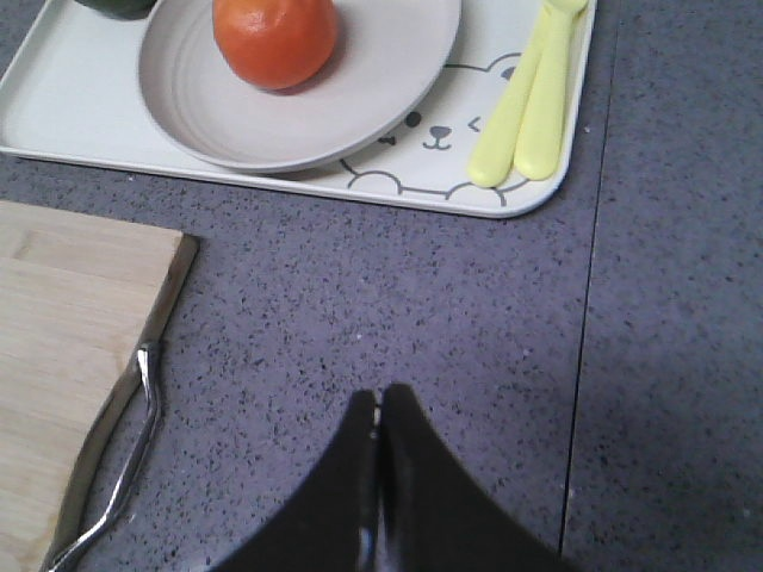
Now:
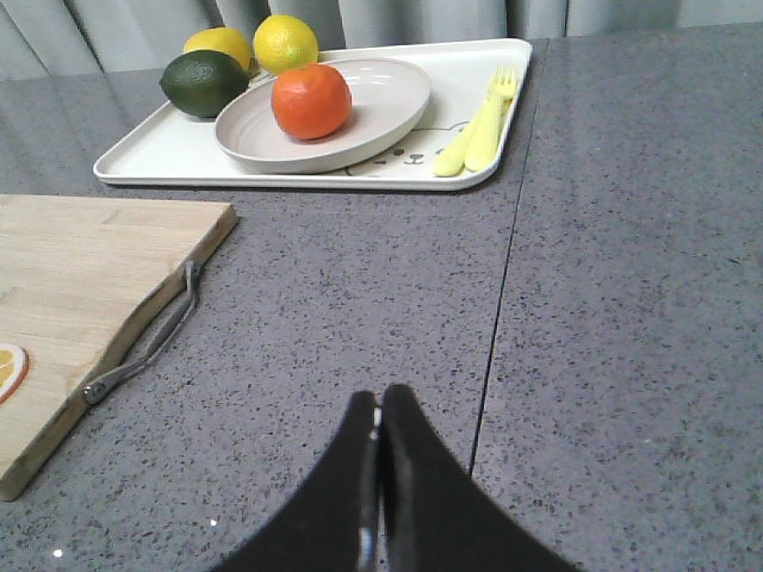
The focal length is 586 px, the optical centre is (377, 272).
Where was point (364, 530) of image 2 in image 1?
on the gripper
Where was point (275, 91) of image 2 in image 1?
[218, 21]
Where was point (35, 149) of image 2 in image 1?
out of view
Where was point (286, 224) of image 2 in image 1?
[265, 259]
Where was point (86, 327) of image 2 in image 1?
[27, 470]
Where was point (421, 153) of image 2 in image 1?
[447, 124]
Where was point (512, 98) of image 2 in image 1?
[585, 7]
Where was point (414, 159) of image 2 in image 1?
[437, 137]
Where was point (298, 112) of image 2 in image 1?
[259, 60]
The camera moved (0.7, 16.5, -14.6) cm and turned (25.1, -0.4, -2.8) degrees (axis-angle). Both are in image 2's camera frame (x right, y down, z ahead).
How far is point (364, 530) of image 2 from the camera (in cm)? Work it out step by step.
Match in image 1: it moves with the camera, so can't triangulate
Depth by eye ~ 6.9 cm
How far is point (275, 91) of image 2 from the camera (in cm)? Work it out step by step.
Match in image 1: (218, 21)
Lens distortion: small
Corrected for the turn = (218, 21) rotated by (-25.1, 0.4, 2.8) degrees = (241, 285)
Disparity in y = 285 - 91 = 194 px
Pixels from centre = 285 - 272 = 13 px
Depth = (focal length * move down - pixels from centre * move ahead) / disparity = (586 * 16.5 - 13 * (-14.6)) / 194 = (9669 - (-189.8)) / 194 = 9858.8 / 194 = 50.8 cm
